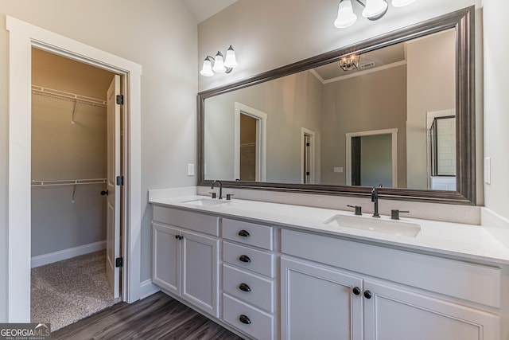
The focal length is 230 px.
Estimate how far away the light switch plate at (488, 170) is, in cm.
113.9
